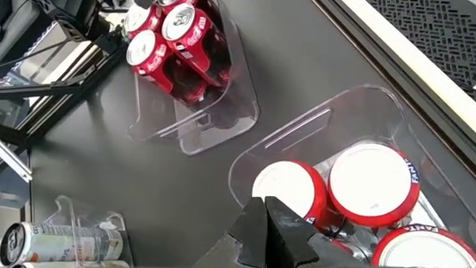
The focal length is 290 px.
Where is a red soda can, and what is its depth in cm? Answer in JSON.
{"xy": [159, 66], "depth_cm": 39.6}
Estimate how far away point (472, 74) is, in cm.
54.0
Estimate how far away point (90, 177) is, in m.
0.588
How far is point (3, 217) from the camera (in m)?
2.492
